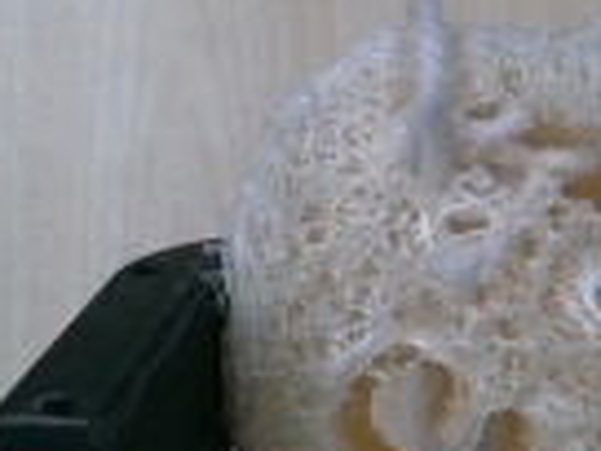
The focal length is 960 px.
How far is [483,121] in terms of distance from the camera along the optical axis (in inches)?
3.37

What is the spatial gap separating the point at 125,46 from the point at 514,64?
0.522ft

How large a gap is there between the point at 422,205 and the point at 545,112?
0.046 ft

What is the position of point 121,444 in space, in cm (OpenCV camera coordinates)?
(-1.3, 1.6, 7.1)

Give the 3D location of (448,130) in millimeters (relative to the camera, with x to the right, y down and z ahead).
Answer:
(13, -8, 84)

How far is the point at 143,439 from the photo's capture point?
7.5 centimetres

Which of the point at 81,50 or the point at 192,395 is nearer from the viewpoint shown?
the point at 192,395

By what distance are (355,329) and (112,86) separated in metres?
0.158

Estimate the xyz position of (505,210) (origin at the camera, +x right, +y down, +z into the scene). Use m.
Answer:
(0.018, -0.001, 0.083)

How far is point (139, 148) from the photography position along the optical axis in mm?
228

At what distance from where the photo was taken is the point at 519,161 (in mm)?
85

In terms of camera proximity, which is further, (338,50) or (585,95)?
(338,50)

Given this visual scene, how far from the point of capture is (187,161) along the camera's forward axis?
0.740ft

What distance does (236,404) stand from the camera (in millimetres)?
93

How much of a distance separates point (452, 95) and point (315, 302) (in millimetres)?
22

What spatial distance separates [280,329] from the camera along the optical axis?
0.089 meters

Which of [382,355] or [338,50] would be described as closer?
[382,355]

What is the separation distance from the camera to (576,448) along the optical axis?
0.271ft

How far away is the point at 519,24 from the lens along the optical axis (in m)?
0.220
